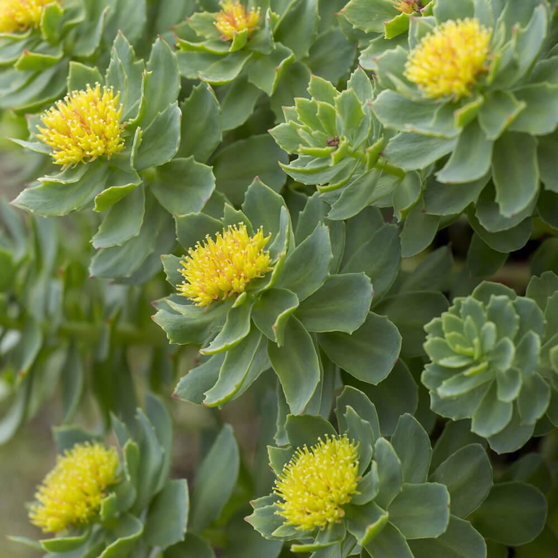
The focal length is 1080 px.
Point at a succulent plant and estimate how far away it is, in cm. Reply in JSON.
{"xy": [268, 301], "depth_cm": 30.0}
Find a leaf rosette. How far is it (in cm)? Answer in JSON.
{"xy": [124, 157], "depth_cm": 31.9}
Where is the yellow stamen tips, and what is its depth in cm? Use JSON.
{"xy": [318, 483], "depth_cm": 28.3}
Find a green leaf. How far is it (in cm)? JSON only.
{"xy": [214, 480], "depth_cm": 35.4}
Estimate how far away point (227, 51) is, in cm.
32.4
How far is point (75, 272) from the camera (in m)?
0.41
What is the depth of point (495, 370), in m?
0.27
